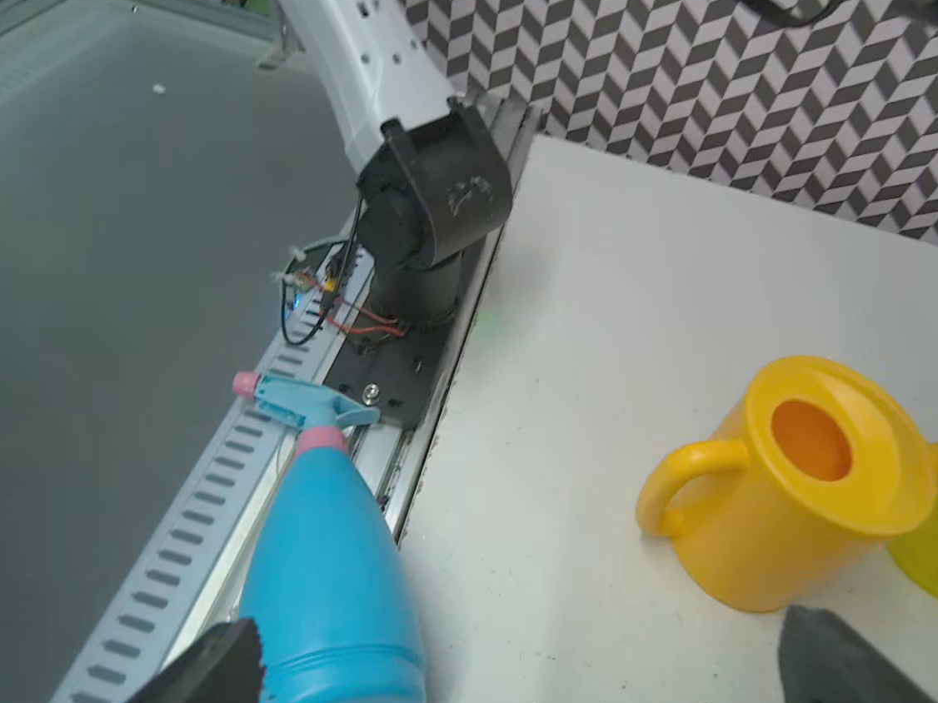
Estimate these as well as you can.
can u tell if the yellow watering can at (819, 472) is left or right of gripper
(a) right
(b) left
(a)

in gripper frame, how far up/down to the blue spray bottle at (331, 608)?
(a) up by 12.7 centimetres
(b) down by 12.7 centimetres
(b)

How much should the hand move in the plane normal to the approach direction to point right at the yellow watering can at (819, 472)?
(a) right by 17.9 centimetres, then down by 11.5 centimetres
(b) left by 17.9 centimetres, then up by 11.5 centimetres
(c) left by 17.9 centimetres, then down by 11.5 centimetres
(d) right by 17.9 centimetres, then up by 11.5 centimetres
(a)

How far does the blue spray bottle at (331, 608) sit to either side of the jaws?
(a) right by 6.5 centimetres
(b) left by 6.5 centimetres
(b)

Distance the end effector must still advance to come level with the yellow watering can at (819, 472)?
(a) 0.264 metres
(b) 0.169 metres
(b)

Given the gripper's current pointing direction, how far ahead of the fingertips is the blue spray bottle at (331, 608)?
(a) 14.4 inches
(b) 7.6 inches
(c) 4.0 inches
(c)

